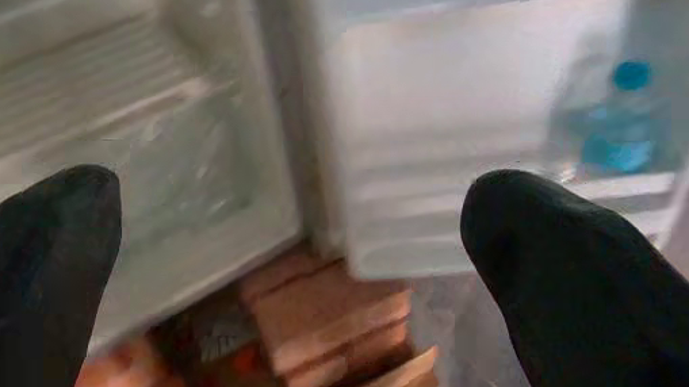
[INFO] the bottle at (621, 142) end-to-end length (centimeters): 10.6
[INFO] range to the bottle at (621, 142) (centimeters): 53.6
